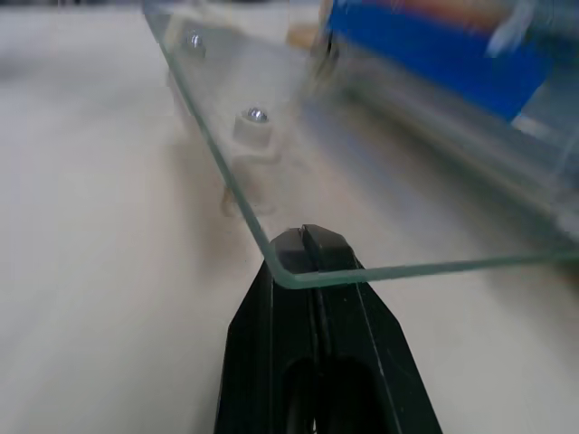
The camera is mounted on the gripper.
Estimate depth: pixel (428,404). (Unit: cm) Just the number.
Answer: 5.7
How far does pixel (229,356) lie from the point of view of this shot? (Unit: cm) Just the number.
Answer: 6.1
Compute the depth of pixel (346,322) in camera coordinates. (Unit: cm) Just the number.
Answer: 6.1
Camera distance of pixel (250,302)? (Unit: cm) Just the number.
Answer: 7.1
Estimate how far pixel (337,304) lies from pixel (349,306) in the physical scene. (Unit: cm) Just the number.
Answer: 0.2
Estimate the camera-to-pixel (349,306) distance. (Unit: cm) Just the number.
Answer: 6.5
